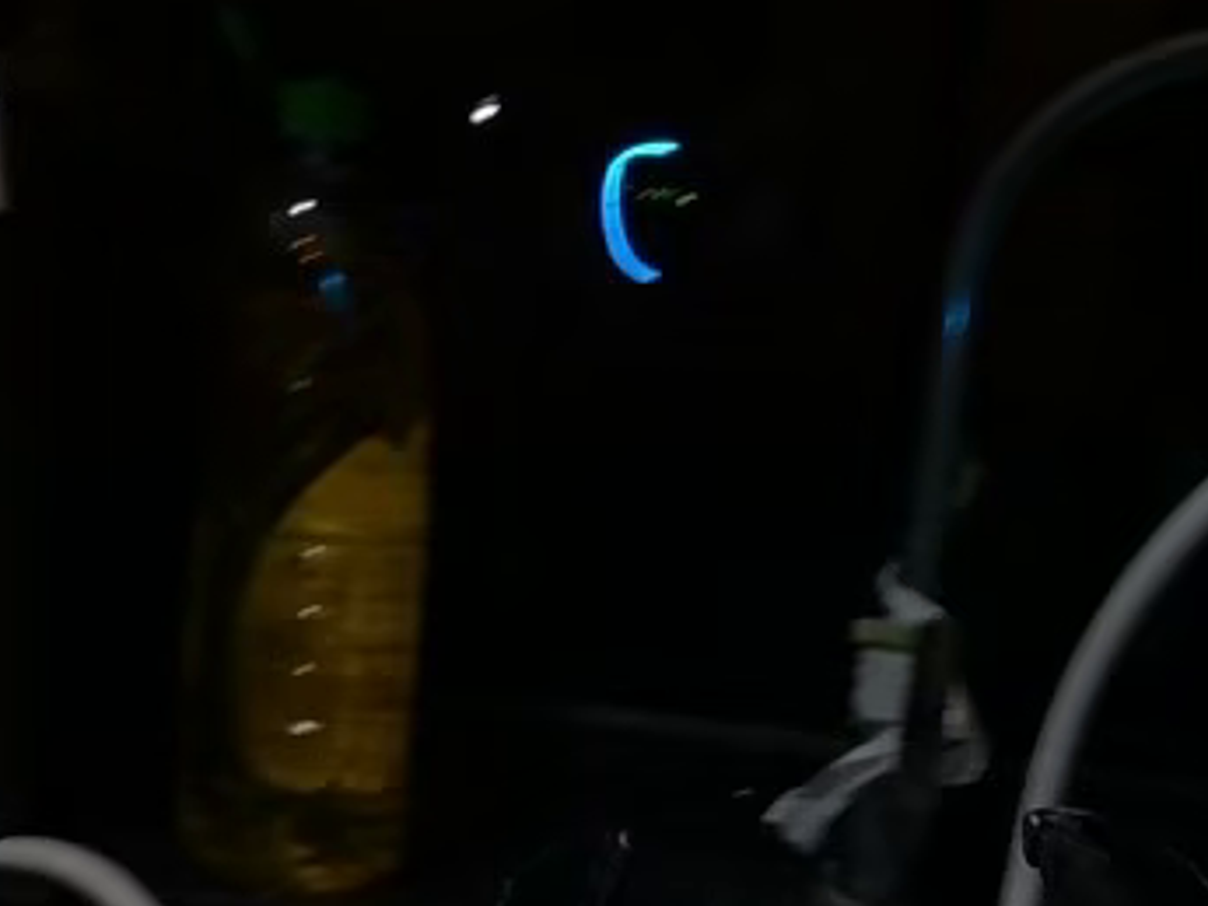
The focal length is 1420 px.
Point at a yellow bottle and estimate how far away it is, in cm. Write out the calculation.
Position in the image: (316, 508)
Endpoints: (283, 889), (347, 105)
Span in the image = sqrt((347 - 283)**2 + (889 - 105)**2) = 787 px
Actual span ~ 25.3 cm
Distance from the camera = focal length * actual span / span in the image = 1420 * 25.3 / 787 = 45.6 cm
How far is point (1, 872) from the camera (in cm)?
44.6
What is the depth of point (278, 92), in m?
0.437
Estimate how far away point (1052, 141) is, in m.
0.414
